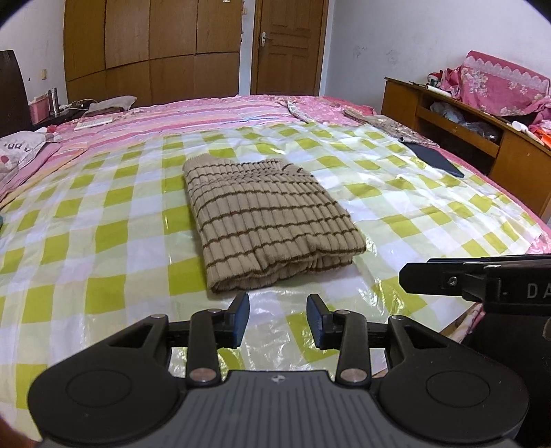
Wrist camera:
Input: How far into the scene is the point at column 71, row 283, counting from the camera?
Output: 9.7 inches
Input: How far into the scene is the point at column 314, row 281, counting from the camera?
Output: 11.5 inches
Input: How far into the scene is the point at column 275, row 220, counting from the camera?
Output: 12.1 inches
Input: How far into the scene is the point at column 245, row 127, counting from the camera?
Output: 29.4 inches
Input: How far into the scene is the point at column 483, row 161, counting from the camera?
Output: 41.5 inches
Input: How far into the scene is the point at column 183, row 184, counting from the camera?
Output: 17.1 inches
